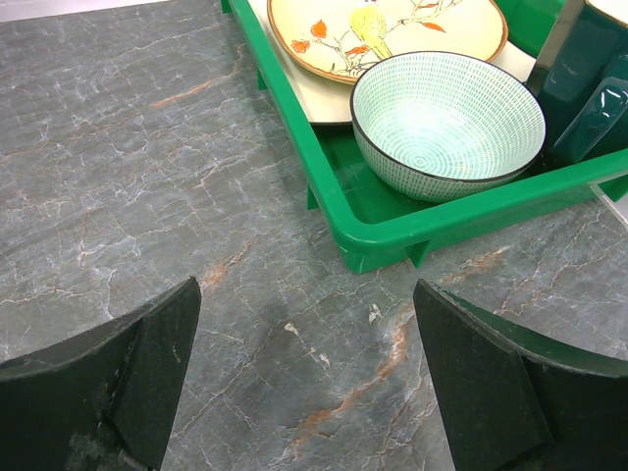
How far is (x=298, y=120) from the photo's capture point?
8.36 inches

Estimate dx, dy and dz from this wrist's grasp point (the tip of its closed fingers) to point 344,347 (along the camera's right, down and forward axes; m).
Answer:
(0.020, 0.040, 0.059)

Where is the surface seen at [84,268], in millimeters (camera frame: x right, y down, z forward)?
(-138, 19, 231)

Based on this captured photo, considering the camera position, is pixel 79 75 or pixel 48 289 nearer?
pixel 48 289

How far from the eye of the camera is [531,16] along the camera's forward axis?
320 mm

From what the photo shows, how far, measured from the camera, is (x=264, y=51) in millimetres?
247

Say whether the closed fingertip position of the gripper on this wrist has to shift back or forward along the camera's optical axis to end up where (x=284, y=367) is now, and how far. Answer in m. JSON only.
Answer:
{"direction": "forward", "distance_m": 0.053}

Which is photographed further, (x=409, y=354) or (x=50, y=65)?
(x=50, y=65)

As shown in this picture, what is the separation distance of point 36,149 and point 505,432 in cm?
33.5

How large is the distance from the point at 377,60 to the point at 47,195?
0.264 m

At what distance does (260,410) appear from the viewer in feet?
0.625

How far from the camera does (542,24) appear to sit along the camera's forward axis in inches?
12.36

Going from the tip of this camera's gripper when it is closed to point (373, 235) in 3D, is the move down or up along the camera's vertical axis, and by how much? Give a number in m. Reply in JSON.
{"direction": "up", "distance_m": 0.021}

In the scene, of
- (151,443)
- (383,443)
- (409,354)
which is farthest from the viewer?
(409,354)

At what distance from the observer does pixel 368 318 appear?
217 millimetres

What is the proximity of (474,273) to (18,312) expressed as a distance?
0.267 metres

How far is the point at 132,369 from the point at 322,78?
26.4 cm

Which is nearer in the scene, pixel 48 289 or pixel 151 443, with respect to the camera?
pixel 151 443

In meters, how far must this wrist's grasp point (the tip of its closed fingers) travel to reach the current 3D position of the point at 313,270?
0.084

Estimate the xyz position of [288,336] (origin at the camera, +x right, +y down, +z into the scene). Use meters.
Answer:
(-0.013, 0.055, 0.211)

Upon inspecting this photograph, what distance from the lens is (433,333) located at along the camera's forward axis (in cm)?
13.1

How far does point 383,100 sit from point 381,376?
6.68 inches

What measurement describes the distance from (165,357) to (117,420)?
0.029 m

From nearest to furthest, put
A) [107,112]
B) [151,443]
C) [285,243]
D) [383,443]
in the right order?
[151,443]
[383,443]
[285,243]
[107,112]

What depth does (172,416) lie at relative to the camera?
12.0 centimetres

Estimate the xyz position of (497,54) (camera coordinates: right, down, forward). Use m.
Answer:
(0.144, -0.141, 0.293)

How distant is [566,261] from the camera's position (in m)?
0.239
